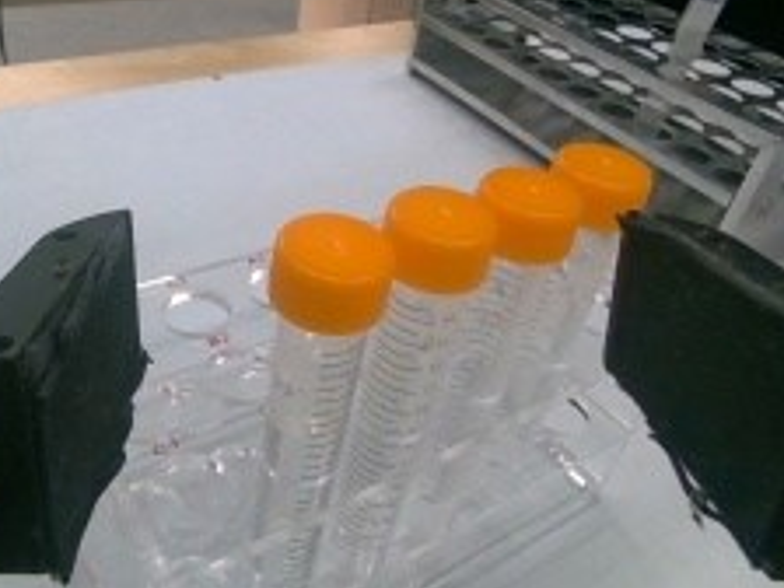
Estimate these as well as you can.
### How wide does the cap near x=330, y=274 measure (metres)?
0.020 m

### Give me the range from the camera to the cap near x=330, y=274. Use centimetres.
12.2 cm

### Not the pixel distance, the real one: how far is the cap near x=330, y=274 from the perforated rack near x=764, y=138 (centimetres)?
26.3 cm

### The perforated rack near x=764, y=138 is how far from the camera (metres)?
0.304 m

